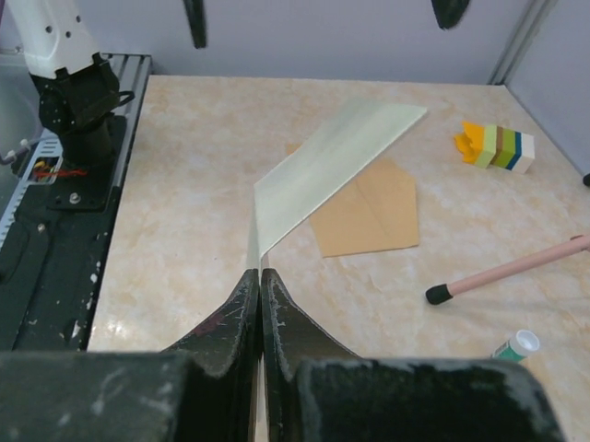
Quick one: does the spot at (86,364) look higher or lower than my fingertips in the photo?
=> Lower.
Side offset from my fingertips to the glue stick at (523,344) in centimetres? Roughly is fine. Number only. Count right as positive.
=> 22
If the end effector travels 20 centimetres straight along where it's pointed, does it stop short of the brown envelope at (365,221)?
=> Yes.
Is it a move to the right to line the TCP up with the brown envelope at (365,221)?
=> Yes.
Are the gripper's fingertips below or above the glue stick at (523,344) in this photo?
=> Above.
